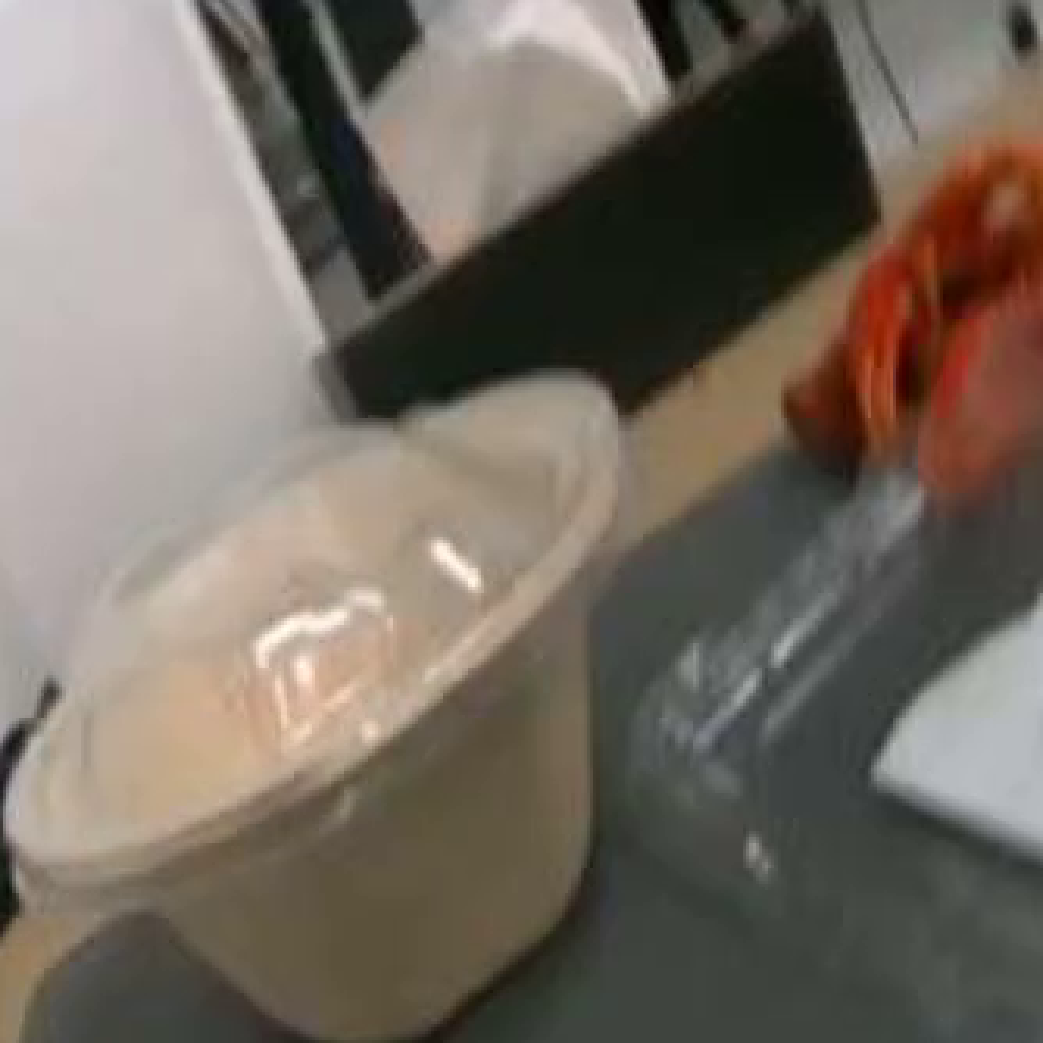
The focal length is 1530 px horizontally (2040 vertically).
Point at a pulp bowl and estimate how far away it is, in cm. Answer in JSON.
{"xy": [345, 766], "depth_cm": 25.0}
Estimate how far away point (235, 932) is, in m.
0.28
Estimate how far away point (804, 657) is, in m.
0.33
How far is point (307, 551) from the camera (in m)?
0.41
